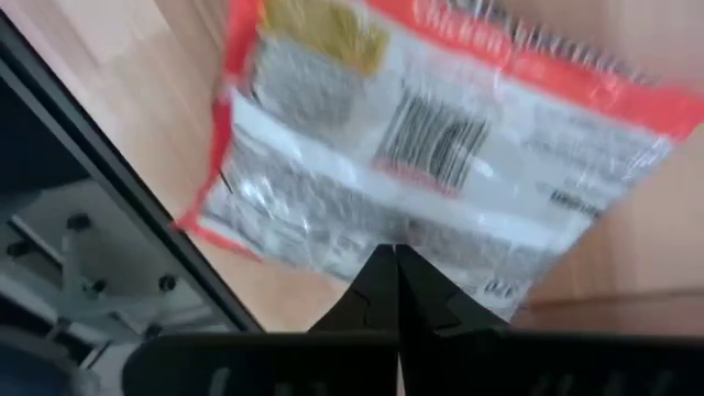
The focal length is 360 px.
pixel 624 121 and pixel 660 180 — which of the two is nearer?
pixel 624 121

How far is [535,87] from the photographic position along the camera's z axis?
92 mm

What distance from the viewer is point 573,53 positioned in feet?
0.295

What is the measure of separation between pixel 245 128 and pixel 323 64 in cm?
3.0

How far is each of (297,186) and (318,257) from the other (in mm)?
31

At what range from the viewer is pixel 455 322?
6.3cm

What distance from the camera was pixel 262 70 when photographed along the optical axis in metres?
0.096

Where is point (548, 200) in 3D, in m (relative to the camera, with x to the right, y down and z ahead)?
(0.059, 0.001, 0.110)

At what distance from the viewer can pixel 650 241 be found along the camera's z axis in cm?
13.6

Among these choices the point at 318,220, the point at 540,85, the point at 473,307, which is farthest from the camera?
the point at 318,220

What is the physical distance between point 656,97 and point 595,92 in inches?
0.65

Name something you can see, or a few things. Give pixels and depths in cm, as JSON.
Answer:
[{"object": "silver-white noodle packet", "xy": [441, 143], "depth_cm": 10.1}]

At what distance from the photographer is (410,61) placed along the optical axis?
91 millimetres

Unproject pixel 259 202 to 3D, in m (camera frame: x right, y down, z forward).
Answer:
(-0.032, 0.001, 0.119)

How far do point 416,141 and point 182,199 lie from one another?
0.350 ft

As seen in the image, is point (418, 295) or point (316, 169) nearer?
point (418, 295)

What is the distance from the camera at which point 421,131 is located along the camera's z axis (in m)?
0.100

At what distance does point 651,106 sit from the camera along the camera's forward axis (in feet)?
0.306
